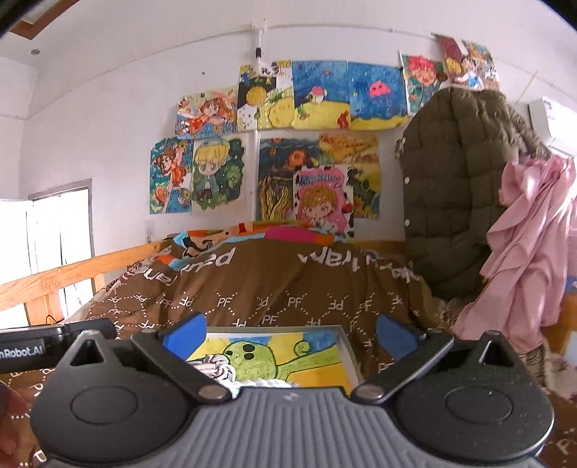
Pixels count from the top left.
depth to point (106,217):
124.1 cm
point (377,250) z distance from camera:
104.4 cm
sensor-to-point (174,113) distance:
111.7 cm
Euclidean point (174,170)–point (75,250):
93.6 cm
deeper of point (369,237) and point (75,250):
point (75,250)
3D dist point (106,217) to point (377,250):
141.9 cm
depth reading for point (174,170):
115.7 cm
